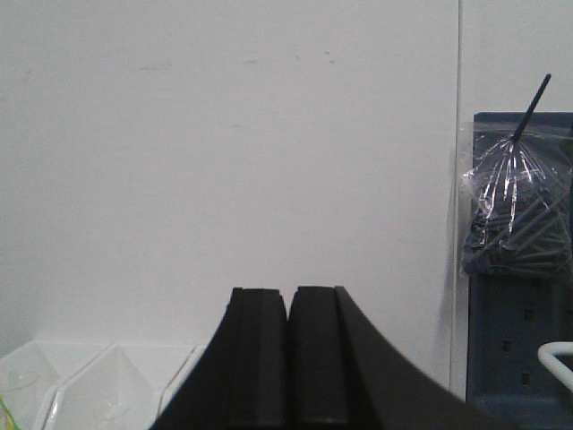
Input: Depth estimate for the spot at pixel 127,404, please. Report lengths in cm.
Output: 83.0 cm
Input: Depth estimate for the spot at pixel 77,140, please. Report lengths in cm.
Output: 84.3 cm
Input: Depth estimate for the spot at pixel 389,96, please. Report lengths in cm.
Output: 81.1 cm
